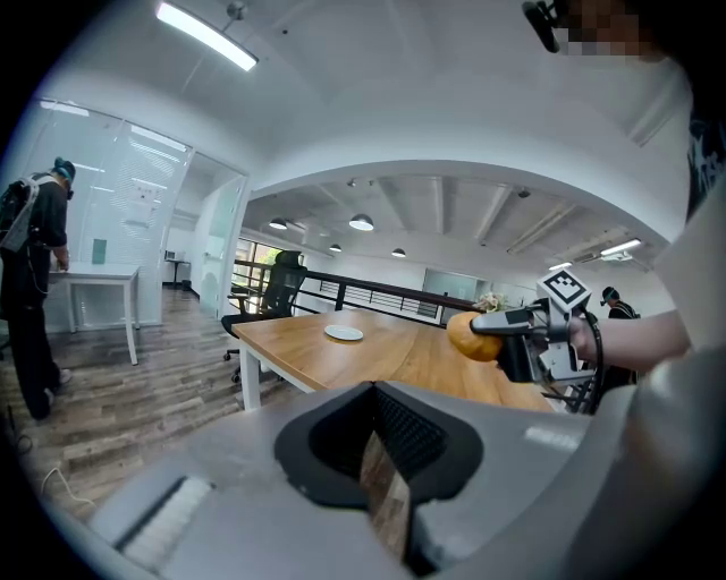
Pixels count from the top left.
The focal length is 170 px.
Between the point at (x=349, y=206) and the point at (x=225, y=274), how far is it?
Options: 23.6 ft | 13.3 ft
Answer:
13.3 ft
If I'm looking through this camera, how far away is the point at (x=298, y=168)?
Options: 4.2 ft | 6.2 ft
Answer:
6.2 ft
what depth is the point at (x=225, y=274) at
Options: 7.4 ft | 4.0 ft
Answer:
7.4 ft
From the camera's point of view, which is nearer: the point at (x=376, y=186) or the point at (x=359, y=315)?
Options: the point at (x=359, y=315) | the point at (x=376, y=186)
Answer:
the point at (x=359, y=315)
Estimate how far from the lens the point at (x=521, y=248) is.
Options: 14.4 ft | 9.3 ft
Answer:
14.4 ft
What's the distance from my viewpoint to the point at (x=300, y=372)?
Options: 1.2 ft | 0.7 ft
Answer:
1.2 ft
What distance is the point at (x=349, y=206) from the camera at?
Options: 16.4 ft | 4.1 ft | 8.2 ft
Answer:
16.4 ft
